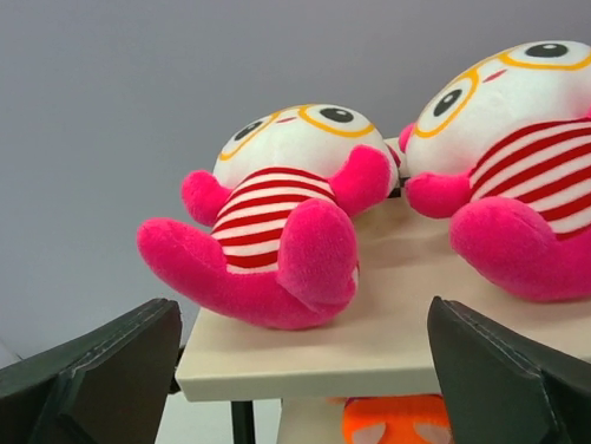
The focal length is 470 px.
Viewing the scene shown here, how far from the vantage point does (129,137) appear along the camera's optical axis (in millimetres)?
574

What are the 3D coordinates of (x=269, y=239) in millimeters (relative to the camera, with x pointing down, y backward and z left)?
(9, -241, 13)

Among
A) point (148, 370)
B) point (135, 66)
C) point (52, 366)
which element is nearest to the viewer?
point (52, 366)

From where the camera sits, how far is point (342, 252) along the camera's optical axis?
0.213 metres

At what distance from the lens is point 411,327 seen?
24.5 centimetres

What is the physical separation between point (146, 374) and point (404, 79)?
425 mm

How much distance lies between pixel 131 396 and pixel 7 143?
2.034ft

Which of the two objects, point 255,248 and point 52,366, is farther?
point 255,248

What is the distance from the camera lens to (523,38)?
430 mm

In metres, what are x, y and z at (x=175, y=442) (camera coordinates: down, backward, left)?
(0.349, -0.720, 0.191)

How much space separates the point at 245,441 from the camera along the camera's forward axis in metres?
0.399

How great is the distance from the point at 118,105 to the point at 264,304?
1.333ft

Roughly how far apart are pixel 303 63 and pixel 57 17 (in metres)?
0.265

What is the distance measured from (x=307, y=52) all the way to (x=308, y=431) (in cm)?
37.1

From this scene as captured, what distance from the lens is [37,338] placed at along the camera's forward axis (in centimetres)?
89.2

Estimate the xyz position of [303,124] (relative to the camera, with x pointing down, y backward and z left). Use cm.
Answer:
(-6.1, -29.5, -0.5)

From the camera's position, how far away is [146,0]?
0.473 m

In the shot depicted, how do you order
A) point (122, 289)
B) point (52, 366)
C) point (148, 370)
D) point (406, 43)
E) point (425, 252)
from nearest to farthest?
point (52, 366), point (148, 370), point (425, 252), point (406, 43), point (122, 289)

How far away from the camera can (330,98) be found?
0.499m

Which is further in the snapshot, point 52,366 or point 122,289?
point 122,289

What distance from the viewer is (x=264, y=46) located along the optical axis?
47.9cm

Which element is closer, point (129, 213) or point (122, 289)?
point (129, 213)

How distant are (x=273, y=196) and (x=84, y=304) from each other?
26.12 inches
